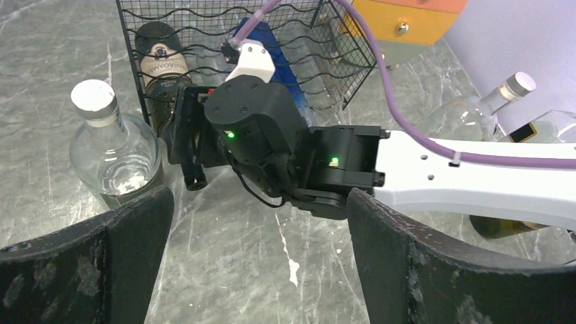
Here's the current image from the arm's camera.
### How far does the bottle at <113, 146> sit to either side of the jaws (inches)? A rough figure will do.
6 in left

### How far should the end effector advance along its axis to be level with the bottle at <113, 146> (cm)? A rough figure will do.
12 cm

